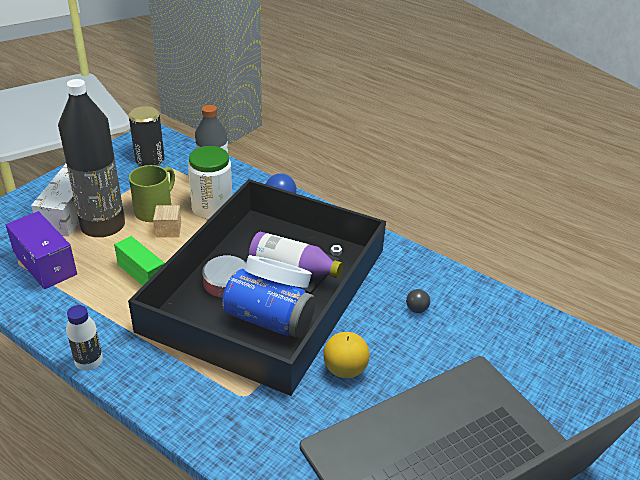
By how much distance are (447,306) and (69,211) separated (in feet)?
2.449

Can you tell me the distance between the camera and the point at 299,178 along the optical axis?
291.1 cm

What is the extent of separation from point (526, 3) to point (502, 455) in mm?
3602

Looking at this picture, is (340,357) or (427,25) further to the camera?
(427,25)

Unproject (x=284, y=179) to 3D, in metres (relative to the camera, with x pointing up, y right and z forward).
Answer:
(0.125, -0.073, 1.481)

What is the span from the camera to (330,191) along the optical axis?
2.849 metres

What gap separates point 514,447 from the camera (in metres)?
1.056

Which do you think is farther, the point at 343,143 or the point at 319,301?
the point at 343,143

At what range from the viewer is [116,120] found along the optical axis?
231.3 centimetres

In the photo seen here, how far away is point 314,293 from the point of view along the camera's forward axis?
1.309 m

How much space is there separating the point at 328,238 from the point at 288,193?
0.394 feet

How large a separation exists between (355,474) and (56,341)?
0.549 m

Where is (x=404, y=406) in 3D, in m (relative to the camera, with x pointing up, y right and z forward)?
(-0.257, 0.130, 1.108)

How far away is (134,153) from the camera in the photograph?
5.260 feet

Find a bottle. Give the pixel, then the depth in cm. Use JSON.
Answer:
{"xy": [91, 164], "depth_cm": 130.9}

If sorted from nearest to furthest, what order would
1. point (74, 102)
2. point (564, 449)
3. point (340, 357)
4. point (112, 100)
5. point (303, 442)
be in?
point (564, 449)
point (303, 442)
point (340, 357)
point (74, 102)
point (112, 100)

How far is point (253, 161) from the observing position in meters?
2.995

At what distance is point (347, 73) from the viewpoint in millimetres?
3663
